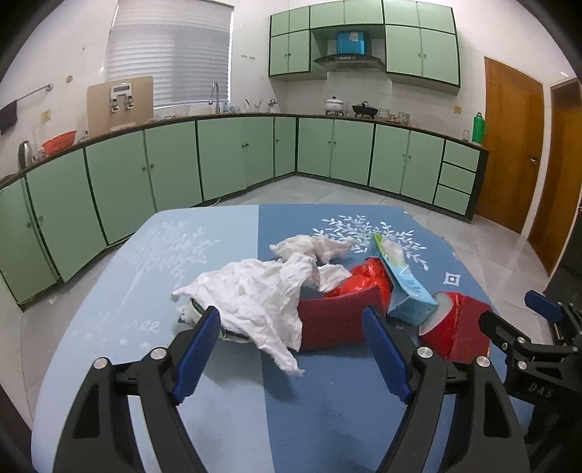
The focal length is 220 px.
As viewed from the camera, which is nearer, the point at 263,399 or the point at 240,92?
the point at 263,399

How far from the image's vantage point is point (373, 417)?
125 mm

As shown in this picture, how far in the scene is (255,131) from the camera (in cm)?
187.6

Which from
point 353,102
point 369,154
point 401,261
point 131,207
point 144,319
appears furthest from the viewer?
point 353,102

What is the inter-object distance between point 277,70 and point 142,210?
234.9 cm

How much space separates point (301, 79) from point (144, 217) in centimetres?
259.5

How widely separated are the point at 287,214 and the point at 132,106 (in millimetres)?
1593

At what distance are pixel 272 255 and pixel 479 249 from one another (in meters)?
1.794

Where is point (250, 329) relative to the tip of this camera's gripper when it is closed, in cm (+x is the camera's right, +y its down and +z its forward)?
(-3.0, 2.4, 2.3)

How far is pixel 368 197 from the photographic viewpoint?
80.47 inches

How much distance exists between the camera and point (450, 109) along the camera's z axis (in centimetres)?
163.9

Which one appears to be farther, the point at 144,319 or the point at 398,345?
the point at 144,319

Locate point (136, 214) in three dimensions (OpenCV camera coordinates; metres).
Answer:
(-1.059, -0.226, 1.255)

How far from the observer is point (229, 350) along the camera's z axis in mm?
181

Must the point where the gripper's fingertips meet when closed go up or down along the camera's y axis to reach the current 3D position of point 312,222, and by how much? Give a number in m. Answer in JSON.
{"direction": "up", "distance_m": 0.080}

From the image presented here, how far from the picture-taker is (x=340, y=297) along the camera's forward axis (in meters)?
0.182

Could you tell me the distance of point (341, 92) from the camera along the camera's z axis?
7.438 feet

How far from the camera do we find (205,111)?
5.162 ft

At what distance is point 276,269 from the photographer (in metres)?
0.194

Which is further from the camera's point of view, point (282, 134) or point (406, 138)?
point (282, 134)

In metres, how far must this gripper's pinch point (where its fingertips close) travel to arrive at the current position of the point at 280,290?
0.044

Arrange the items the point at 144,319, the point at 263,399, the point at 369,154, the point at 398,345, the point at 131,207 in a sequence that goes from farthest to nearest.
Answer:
the point at 369,154
the point at 131,207
the point at 144,319
the point at 263,399
the point at 398,345

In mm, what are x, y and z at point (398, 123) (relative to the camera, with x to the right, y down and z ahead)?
(1061, -1222, 1769)

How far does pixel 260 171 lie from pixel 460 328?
2.202 meters

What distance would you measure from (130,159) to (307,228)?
1382 mm

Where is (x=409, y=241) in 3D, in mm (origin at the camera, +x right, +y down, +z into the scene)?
(205, -12, 350)

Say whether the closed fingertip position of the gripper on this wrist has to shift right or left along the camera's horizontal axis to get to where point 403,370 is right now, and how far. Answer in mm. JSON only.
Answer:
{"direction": "right", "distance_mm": 40}
